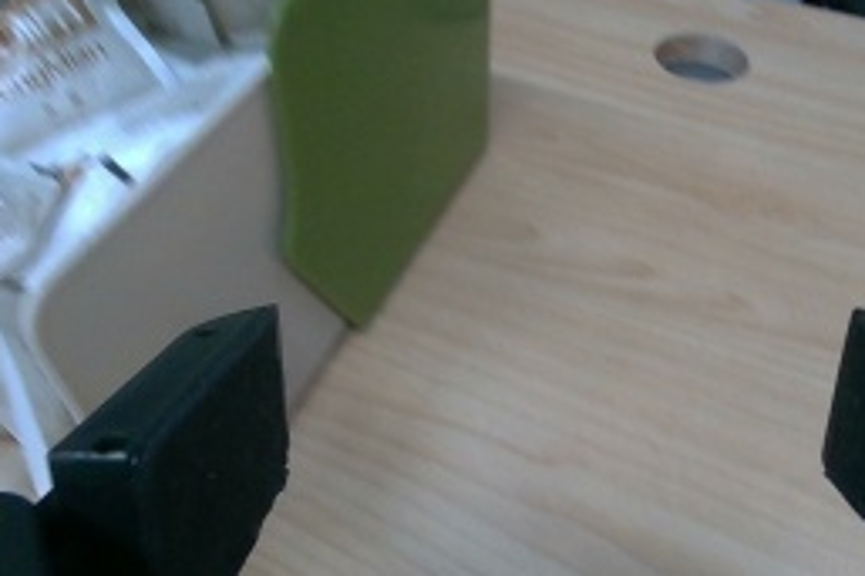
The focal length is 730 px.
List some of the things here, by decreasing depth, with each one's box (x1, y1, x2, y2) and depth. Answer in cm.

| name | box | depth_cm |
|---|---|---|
| white snack packet | [20, 54, 269, 182] | 19.6 |
| white snack packet | [17, 158, 135, 293] | 19.3 |

